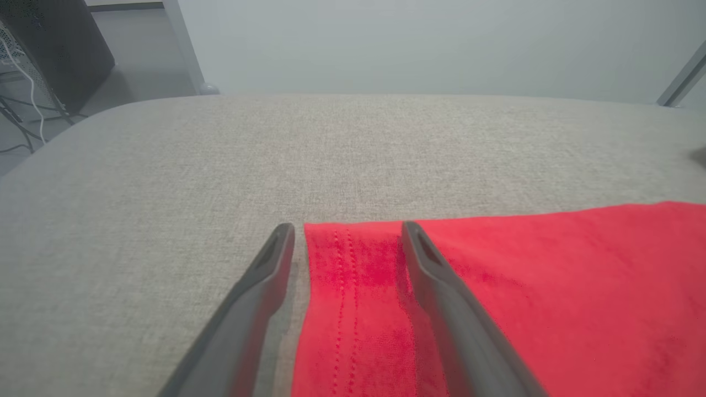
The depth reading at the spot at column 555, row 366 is 9.2 cm.
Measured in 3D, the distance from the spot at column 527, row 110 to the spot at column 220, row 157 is 25.7 cm.
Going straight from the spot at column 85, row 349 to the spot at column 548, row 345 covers 17.7 cm.
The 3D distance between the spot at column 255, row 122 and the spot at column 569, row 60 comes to 60.2 cm.
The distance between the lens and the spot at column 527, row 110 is 23.7 cm.
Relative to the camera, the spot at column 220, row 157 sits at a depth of 18.1 cm.
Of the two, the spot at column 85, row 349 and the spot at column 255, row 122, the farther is the spot at column 255, row 122.
